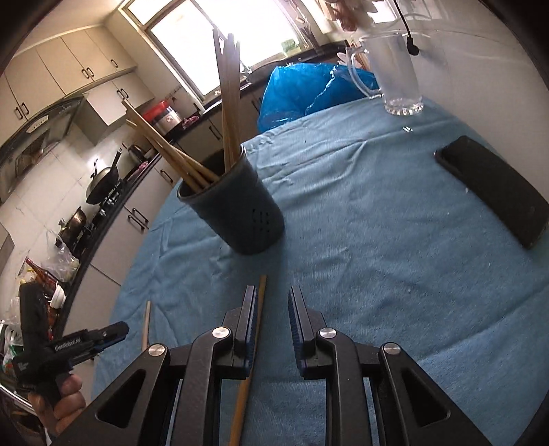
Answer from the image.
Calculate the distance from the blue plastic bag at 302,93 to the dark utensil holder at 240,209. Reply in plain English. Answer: Somewhere around 63.9 cm.
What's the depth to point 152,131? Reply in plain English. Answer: The depth is 18.5 cm.
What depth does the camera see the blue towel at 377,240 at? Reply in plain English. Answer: Roughly 17.2 cm.
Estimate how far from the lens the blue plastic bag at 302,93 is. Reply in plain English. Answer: Close to 59.9 cm.
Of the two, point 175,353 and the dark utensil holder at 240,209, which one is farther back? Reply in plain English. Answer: Probably the dark utensil holder at 240,209.
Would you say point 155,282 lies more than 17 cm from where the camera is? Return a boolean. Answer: True
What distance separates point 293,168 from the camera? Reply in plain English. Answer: It's about 31.1 cm away.
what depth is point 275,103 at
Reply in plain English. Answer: Looks like 60.2 cm.
